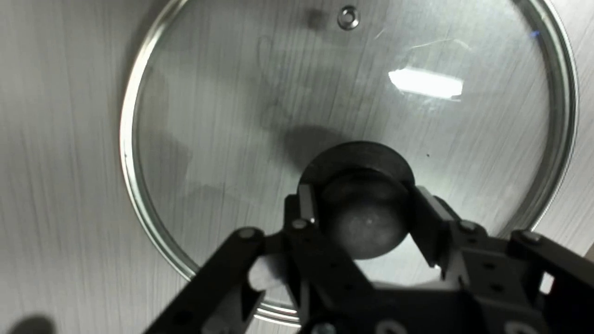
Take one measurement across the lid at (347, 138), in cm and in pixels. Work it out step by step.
True size ≈ 25.9 cm
Endpoints: (121, 138), (572, 138)
Size in pixels = 572 - 121 = 451 px
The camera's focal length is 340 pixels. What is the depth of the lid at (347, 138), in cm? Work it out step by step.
Distance from the camera = focal length × true size / size in pixels = 340 × 25.9 / 451 = 19.5 cm
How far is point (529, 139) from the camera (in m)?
0.202
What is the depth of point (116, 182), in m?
0.209
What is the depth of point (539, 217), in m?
0.218
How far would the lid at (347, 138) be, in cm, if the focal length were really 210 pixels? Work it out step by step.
Distance from the camera = focal length × true size / size in pixels = 210 × 25.9 / 451 = 12.1 cm
